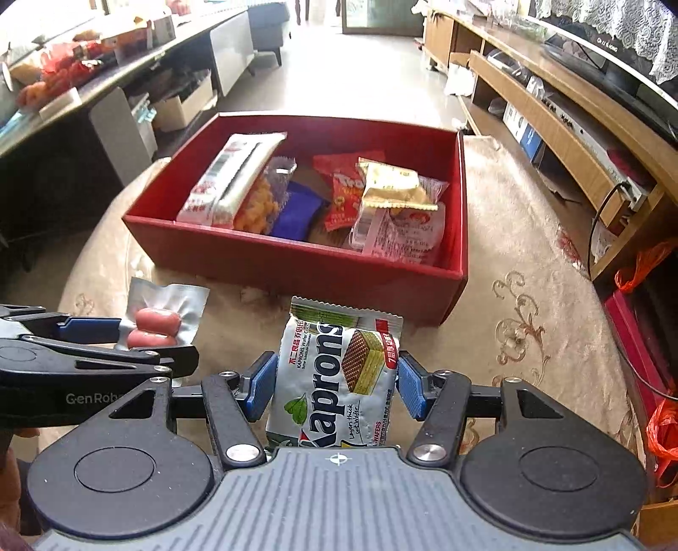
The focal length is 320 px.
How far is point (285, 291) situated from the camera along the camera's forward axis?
246 millimetres

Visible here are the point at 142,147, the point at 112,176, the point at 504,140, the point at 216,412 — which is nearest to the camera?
the point at 216,412

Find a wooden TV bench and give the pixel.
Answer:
(587, 100)

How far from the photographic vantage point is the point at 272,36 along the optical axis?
47.14 inches

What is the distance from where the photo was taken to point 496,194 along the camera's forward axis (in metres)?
0.312

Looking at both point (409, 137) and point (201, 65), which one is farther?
point (201, 65)

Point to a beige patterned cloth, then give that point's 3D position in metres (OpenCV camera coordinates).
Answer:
(521, 297), at (0.158, 0.010, 0.243)

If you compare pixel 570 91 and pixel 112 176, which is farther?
pixel 112 176

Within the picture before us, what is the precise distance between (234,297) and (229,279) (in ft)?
0.054

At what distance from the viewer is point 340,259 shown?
192 mm

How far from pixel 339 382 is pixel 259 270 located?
13.0cm

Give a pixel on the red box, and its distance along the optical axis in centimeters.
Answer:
[297, 263], 20.7 centimeters

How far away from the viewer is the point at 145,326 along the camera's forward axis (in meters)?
0.177

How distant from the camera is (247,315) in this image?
247mm

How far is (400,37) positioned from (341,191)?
7.934ft

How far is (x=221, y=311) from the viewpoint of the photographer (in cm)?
25.0

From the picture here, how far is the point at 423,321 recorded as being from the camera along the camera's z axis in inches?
9.11

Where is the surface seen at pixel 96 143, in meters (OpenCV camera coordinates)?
(-0.406, -0.240, 0.370)

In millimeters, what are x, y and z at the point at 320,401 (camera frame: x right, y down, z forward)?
(-8, 46, 122)

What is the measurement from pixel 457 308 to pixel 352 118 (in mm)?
209
